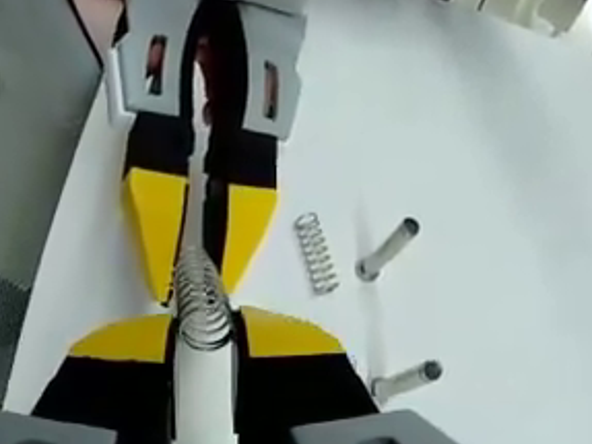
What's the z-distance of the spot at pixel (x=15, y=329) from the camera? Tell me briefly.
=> Looks like 22.8 cm.
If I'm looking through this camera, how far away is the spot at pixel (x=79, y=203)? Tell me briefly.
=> About 24.9 cm from the camera.
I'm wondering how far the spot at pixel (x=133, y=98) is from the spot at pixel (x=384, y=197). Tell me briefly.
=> It's about 21.9 cm.
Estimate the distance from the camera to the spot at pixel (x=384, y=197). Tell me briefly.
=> Its depth is about 32.5 cm.
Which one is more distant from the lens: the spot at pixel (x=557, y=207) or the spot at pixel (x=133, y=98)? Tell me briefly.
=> That's the spot at pixel (x=557, y=207).
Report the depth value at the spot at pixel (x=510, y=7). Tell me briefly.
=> Approximately 284.3 cm.
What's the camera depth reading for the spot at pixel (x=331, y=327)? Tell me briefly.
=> Estimated at 25.9 cm.
